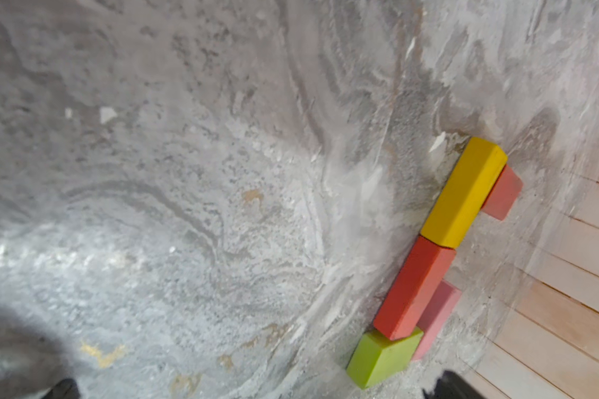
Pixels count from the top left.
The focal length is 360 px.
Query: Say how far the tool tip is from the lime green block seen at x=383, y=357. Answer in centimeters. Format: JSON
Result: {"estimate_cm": 15.4}
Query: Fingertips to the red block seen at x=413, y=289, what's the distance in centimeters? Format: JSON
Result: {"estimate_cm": 14.5}
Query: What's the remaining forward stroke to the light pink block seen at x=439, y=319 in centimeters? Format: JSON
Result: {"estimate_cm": 12.8}
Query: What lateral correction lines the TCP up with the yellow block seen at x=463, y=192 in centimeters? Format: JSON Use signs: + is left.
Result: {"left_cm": -11.3}
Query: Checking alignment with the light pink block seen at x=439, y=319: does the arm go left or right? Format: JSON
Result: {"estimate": "right"}
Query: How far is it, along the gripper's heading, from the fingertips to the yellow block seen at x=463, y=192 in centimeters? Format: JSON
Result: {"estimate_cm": 11.1}
